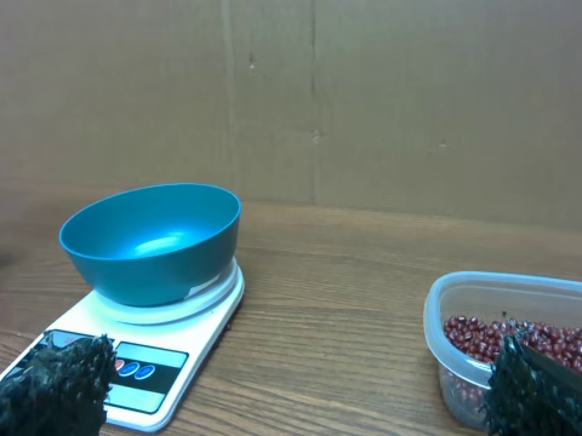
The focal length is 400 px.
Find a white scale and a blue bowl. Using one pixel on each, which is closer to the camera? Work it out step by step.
White scale: pixel (165, 337), depth ≈ 34.1 cm
Blue bowl: pixel (148, 242), depth ≈ 45.0 cm
Depths: 34.1 < 45.0
Closer to the camera: white scale
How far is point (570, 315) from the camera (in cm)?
31.3
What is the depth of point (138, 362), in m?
0.320
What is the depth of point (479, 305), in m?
0.328
